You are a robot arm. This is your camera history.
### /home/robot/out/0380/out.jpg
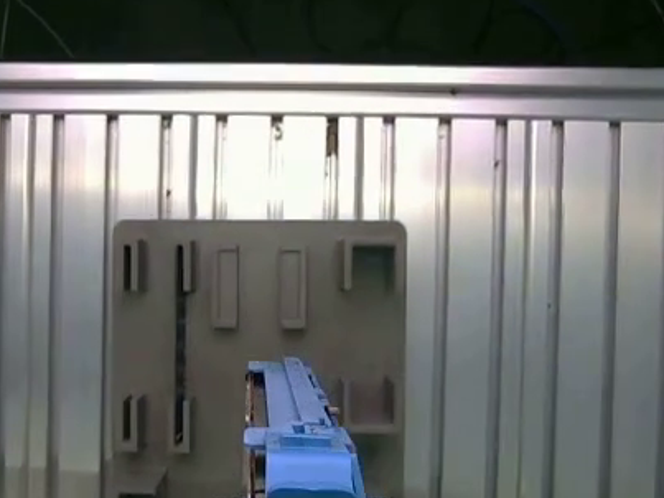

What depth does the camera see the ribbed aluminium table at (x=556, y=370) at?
approx. 0.480 m

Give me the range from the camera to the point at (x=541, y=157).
approx. 0.485 m

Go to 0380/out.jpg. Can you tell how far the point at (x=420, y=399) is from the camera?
approx. 0.472 m

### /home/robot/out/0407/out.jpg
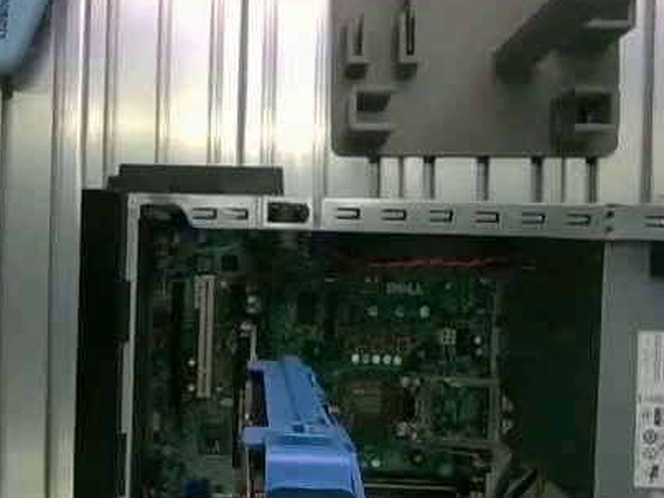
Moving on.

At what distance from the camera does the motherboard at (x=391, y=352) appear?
approx. 0.472 m

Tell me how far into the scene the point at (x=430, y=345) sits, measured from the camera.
approx. 0.475 m

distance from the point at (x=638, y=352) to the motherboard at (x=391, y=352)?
approx. 0.172 m

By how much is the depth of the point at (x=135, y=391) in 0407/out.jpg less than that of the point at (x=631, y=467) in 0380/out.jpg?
0.157 m

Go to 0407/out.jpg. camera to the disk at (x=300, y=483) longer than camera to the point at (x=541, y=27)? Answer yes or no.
no

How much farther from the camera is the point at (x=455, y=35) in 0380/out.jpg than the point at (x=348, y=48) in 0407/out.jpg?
0.872 m

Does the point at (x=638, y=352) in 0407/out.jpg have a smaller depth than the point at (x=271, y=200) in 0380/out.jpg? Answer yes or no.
yes

